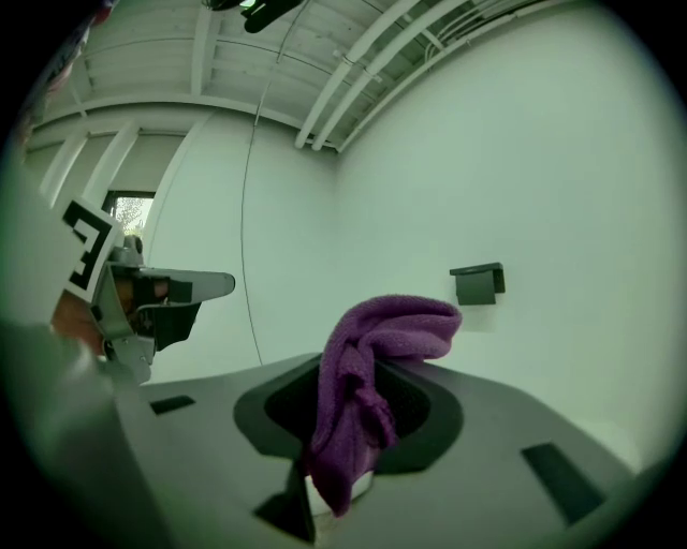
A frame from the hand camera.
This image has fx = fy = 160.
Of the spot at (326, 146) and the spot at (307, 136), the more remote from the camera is the spot at (326, 146).
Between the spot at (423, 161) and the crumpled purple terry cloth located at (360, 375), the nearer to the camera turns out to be the crumpled purple terry cloth located at (360, 375).
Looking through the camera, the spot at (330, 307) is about 137.3 centimetres away.
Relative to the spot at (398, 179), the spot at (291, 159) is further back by 45.8 centimetres.
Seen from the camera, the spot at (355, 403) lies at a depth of 7.8 centimetres.
